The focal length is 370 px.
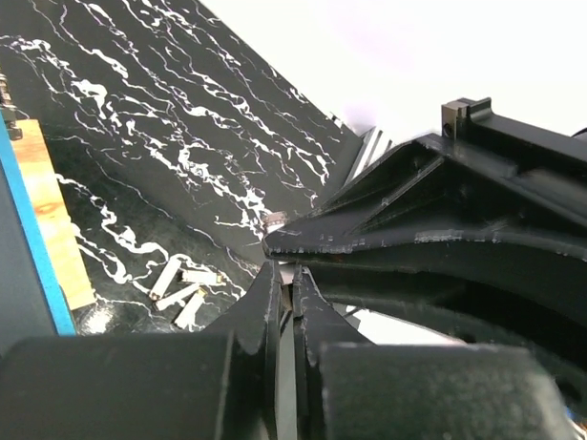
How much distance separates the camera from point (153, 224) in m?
0.475

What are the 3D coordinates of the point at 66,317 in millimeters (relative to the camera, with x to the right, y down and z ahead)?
(-76, 33, 123)

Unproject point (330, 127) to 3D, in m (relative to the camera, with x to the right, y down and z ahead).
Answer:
(0.069, -0.173, 0.698)

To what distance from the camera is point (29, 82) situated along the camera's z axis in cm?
44.6

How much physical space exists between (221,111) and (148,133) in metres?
0.124

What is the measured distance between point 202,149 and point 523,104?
52.5cm

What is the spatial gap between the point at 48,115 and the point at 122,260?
0.196 meters

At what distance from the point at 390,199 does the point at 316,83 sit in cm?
63.6

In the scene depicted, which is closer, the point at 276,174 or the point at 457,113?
the point at 457,113

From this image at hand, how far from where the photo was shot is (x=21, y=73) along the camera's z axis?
445mm

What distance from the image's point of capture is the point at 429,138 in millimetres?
151

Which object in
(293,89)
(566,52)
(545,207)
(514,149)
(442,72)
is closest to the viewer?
(545,207)

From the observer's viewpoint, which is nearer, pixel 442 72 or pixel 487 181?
pixel 487 181

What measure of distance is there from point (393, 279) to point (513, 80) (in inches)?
23.18

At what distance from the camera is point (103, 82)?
49.4 cm

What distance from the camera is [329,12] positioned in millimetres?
616

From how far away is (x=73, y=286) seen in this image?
394 millimetres

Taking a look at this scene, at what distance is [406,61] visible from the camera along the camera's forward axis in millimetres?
631

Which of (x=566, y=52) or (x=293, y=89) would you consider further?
(x=293, y=89)

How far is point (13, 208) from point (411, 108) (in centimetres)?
68.6

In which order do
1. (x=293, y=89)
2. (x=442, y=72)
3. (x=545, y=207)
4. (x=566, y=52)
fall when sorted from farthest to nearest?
(x=293, y=89) → (x=442, y=72) → (x=566, y=52) → (x=545, y=207)

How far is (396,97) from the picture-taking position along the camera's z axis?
27.25 inches

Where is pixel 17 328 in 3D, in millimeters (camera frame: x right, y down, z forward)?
(-87, 34, 115)
